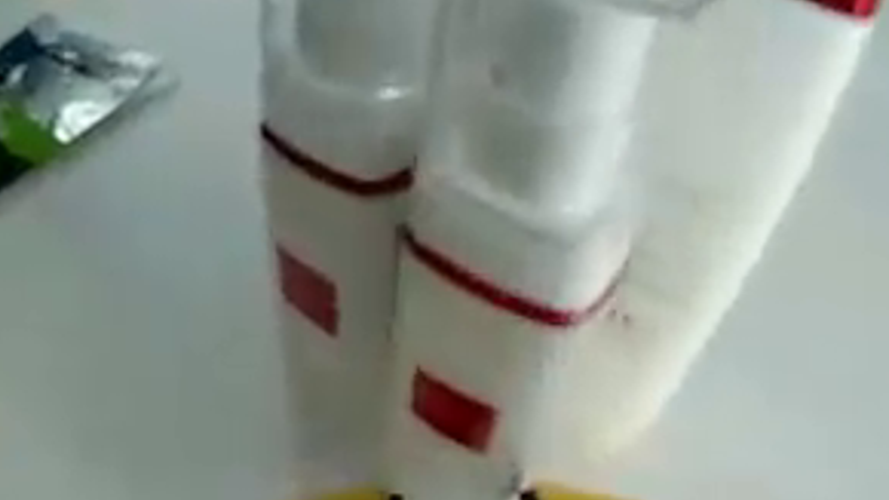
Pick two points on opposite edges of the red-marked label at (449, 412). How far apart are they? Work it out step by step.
True span: about 1.4 cm
Edge pixels: (411, 393), (491, 433)
Apparent span = sqrt((491 - 411)^2 + (433 - 393)^2) = 89 px
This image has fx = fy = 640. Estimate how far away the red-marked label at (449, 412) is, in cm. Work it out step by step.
Depth = focal length * true span / apparent span = 640 * 1.4 / 89 = 10.1 cm
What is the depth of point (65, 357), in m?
0.148
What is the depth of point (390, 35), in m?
0.080
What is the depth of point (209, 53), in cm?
27.4
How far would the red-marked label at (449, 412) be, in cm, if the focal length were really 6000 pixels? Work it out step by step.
Depth = focal length * true span / apparent span = 6000 * 1.4 / 89 = 94.4 cm
